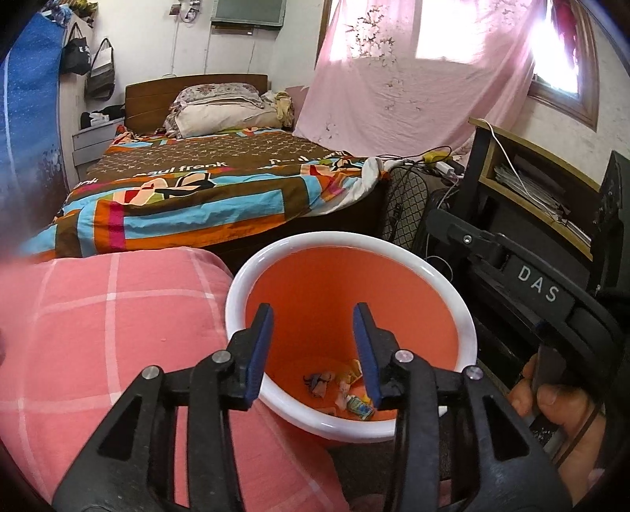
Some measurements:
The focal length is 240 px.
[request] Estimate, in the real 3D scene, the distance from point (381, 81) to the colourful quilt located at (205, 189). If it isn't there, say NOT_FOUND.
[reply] About 107.8 centimeters.
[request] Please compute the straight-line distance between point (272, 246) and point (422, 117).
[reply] About 98.9 centimeters.
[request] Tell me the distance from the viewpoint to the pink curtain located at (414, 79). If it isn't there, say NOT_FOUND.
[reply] About 84.4 centimeters.
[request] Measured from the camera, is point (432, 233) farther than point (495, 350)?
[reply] No.
